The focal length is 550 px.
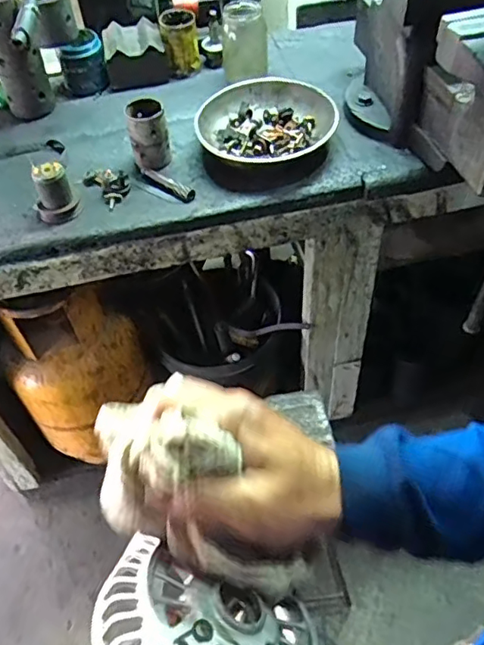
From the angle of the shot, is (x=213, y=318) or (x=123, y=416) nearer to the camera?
(x=123, y=416)

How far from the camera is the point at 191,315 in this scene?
4.422 ft

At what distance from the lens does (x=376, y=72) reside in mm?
980

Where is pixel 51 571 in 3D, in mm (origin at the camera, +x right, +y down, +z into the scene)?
(-453, 587, 1343)

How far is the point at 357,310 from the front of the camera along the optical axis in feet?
3.76

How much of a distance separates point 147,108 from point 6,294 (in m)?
0.40

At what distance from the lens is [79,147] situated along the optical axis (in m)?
1.04

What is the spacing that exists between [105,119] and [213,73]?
0.849ft

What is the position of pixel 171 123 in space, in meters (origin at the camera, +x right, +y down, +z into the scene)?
(-0.138, -0.390, 1.058)

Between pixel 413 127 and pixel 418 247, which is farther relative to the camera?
pixel 418 247

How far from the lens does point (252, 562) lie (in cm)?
32.7

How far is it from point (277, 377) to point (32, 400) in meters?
0.56

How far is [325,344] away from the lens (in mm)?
1230

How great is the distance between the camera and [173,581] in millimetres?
322

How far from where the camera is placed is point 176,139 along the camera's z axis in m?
1.03

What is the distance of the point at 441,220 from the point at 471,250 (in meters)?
0.14

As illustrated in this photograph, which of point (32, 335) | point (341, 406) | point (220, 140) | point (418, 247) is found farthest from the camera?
point (341, 406)

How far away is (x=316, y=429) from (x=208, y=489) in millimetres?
744

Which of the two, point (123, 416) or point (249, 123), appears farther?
point (249, 123)

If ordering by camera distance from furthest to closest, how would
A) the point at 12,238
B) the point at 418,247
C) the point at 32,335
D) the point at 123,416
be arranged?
the point at 418,247
the point at 32,335
the point at 12,238
the point at 123,416

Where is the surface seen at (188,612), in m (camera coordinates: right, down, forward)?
(-0.029, 0.156, 0.309)

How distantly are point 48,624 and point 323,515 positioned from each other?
1192 millimetres

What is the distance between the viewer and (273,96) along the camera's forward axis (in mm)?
1031
